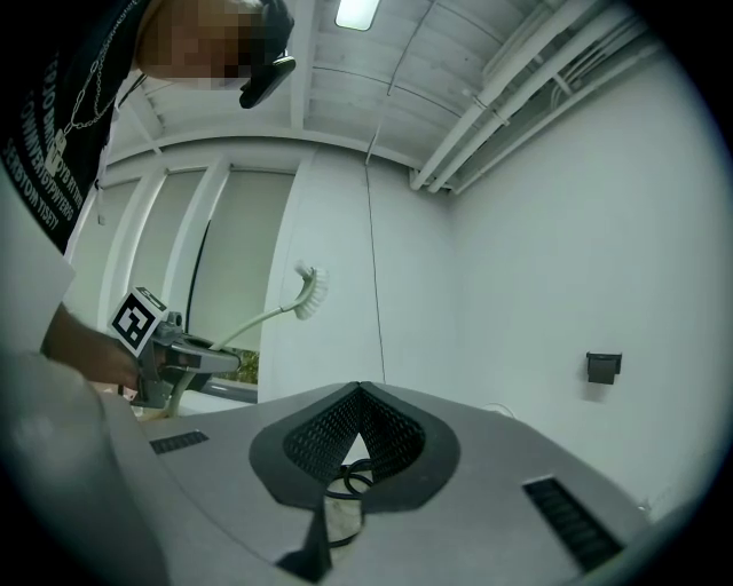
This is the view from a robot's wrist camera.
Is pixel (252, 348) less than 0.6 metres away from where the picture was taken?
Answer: Nope.
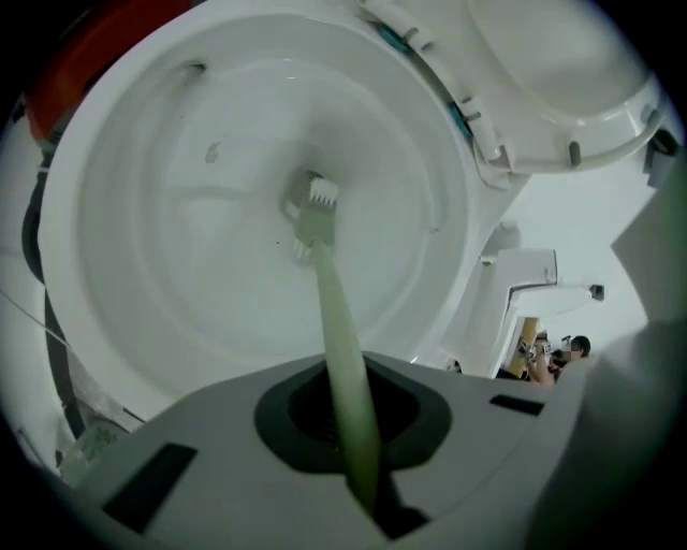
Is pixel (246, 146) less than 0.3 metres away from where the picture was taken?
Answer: Yep.
